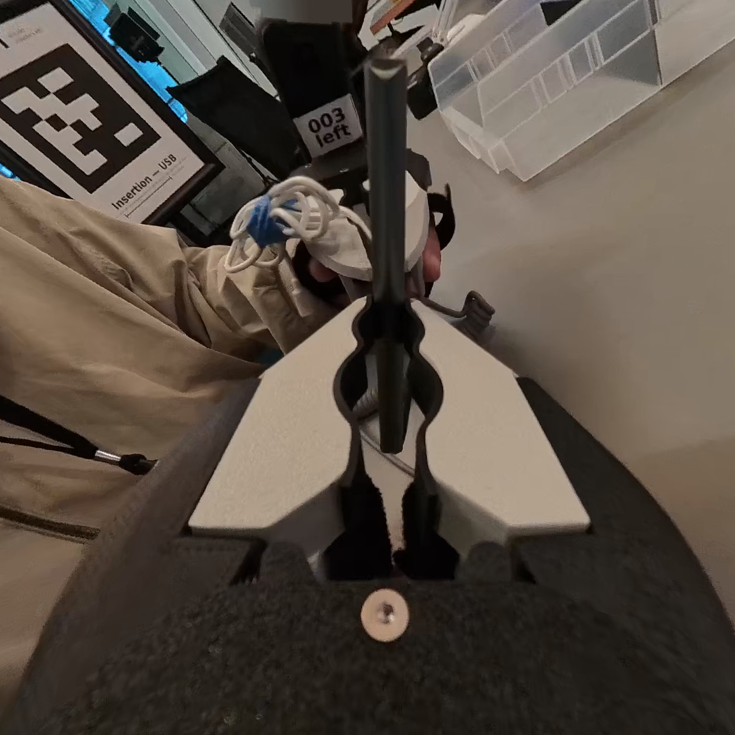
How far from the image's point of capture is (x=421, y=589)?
0.055m

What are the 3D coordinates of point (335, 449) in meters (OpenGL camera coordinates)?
(-0.006, -0.016, -0.079)

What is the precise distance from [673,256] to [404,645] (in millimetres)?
262

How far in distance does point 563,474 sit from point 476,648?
0.114ft

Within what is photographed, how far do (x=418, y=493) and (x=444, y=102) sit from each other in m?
0.540

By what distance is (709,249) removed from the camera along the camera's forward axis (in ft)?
0.672

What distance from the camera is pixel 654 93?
313mm

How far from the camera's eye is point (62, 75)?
55.5 cm

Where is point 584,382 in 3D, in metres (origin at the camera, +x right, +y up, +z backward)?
(0.120, -0.008, -0.209)

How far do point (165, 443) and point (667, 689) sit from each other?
374mm

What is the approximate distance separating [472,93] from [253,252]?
0.430m

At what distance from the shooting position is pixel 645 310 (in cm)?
21.0

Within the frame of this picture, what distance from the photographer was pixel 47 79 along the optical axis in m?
0.545

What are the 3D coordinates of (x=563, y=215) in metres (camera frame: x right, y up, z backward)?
(0.157, 0.121, -0.297)

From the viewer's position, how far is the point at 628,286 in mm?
225

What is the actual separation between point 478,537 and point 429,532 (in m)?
0.154

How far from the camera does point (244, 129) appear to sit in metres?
1.195

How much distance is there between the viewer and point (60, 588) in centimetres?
26.5
